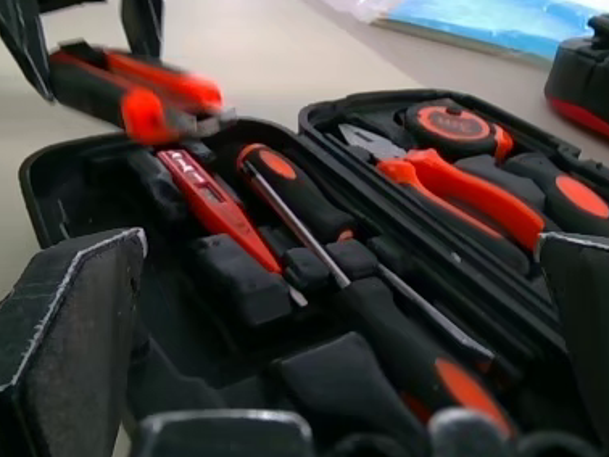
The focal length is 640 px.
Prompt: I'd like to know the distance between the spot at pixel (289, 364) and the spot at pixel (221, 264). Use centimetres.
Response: I get 5.5cm.

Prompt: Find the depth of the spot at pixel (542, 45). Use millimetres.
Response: I'd say 612mm.

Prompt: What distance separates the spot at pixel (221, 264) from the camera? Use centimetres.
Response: That's 24.3cm.

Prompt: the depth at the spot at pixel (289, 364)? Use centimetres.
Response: 20.6cm or so.

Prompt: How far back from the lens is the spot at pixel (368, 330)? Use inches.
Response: Depth: 8.8in.

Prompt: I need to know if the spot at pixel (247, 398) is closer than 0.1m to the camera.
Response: no

